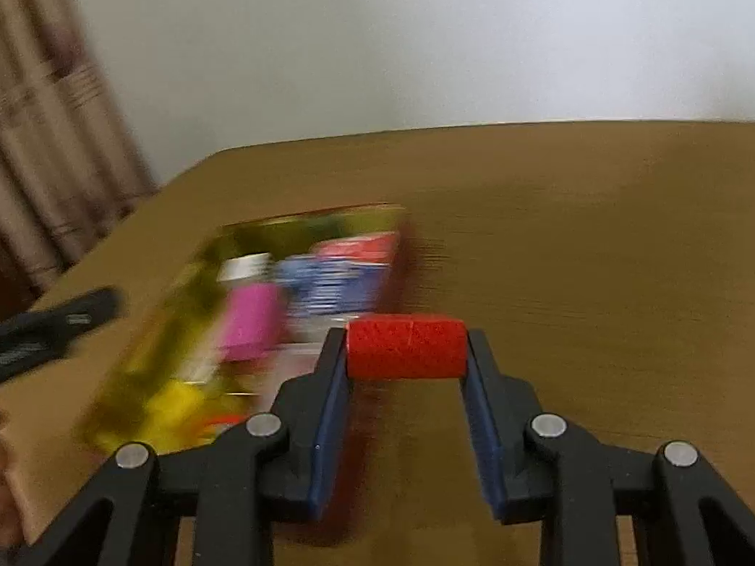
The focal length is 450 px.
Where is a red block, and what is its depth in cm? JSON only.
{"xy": [385, 343], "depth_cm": 11.0}
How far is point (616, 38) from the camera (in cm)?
45.8
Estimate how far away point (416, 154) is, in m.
0.530
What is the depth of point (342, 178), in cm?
53.2
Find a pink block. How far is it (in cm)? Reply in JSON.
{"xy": [253, 317], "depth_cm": 30.1}
